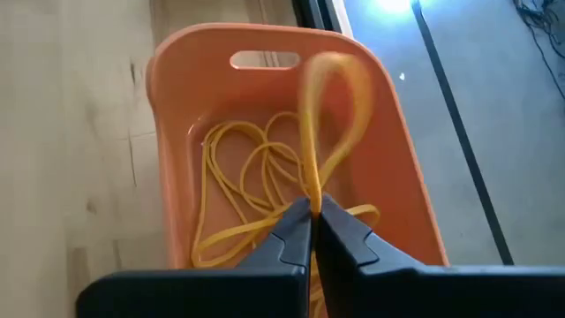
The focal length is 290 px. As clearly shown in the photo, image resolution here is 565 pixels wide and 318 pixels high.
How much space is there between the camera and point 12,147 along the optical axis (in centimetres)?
12.8

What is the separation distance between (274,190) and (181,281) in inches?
4.89

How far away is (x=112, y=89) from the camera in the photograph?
14.9 cm

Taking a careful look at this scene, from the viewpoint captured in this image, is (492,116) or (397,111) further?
(492,116)

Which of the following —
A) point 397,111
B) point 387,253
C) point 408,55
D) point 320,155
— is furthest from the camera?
point 408,55

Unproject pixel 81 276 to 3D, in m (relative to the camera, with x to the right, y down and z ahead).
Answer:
(-0.090, 0.051, 0.123)

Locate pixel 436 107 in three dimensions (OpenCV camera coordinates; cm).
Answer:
(77.8, -27.1, 149.7)

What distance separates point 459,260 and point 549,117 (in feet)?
4.274

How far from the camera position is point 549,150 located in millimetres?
1729

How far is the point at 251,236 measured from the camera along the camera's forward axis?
14.2cm

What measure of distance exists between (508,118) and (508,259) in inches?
32.49

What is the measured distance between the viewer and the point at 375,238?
0.228 feet

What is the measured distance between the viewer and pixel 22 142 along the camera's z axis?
0.129m

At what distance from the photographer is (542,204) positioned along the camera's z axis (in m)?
1.563

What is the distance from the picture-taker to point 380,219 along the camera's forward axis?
14.6cm

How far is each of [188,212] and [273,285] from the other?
116mm

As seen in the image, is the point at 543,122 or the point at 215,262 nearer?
the point at 215,262

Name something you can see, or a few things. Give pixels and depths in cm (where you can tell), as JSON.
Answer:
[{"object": "yellow rubber band", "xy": [331, 115]}, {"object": "orange basket", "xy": [177, 105], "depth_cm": 12.4}]
